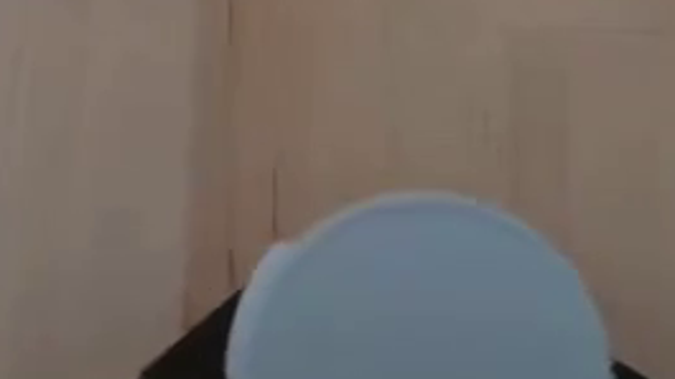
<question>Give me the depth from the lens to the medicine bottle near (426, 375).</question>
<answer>About 6.4 cm.</answer>
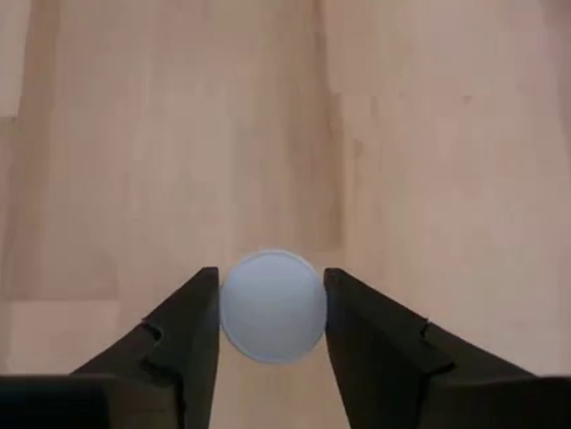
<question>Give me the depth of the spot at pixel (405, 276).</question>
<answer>About 18.9 cm.</answer>
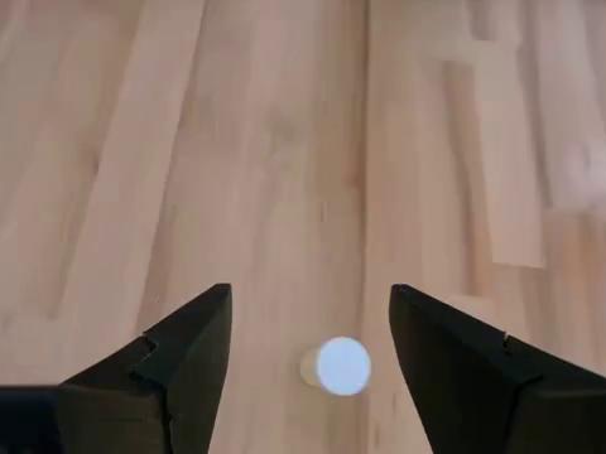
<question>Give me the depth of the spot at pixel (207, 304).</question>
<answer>About 9.0 cm.</answer>
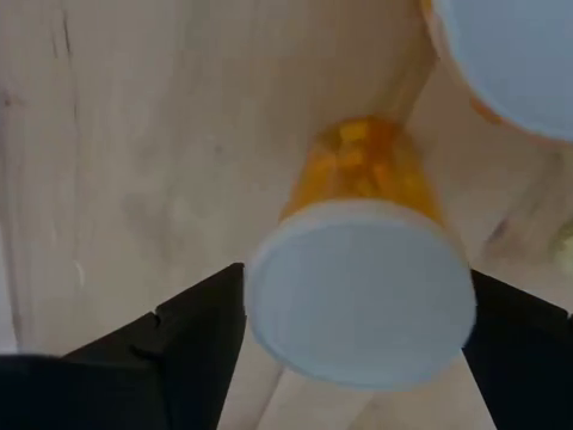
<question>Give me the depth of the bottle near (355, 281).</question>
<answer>About 7.6 cm.</answer>
